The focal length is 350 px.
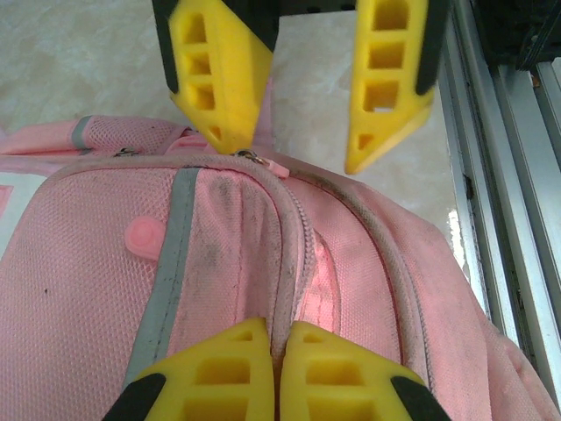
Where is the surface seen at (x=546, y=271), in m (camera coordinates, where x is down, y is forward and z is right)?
(0.038, 0.221, 0.176)

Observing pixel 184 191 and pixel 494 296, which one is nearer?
pixel 184 191

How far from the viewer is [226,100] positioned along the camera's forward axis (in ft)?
0.434

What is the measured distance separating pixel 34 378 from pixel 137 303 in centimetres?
4.8

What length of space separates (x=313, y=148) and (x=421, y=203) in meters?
0.098

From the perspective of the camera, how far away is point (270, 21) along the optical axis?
0.529 feet

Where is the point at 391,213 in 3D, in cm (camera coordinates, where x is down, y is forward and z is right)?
(0.0, 14.6, 4.9)

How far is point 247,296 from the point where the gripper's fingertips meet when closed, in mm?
16

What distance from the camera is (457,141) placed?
0.279 metres

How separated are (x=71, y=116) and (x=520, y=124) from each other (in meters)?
0.422

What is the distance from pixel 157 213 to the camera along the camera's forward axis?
123mm

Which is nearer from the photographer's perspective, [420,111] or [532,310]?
[420,111]

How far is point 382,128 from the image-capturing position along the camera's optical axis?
113mm

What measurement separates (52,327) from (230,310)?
2.87 inches

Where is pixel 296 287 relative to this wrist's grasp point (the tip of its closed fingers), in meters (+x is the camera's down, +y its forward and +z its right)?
(-0.015, -0.006, 0.005)

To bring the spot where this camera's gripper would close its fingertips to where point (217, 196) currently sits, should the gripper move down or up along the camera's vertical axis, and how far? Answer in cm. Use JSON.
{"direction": "up", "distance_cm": 4.0}

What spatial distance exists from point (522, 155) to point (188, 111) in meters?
0.255

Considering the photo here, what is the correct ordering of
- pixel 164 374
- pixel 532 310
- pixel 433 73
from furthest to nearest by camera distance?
pixel 532 310 > pixel 433 73 > pixel 164 374

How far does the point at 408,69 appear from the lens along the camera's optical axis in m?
0.103

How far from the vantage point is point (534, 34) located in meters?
0.291

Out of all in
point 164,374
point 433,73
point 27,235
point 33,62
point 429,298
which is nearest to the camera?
point 164,374

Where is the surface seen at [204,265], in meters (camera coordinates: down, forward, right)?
(0.016, 0.109, -0.022)

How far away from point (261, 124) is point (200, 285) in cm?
22.8

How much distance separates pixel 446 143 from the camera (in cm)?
27.3

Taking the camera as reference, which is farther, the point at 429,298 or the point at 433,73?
the point at 429,298

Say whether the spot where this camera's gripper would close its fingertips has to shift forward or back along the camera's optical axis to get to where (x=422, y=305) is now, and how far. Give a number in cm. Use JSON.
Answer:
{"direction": "forward", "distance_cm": 2.7}

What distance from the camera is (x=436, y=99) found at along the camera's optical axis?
0.295 m
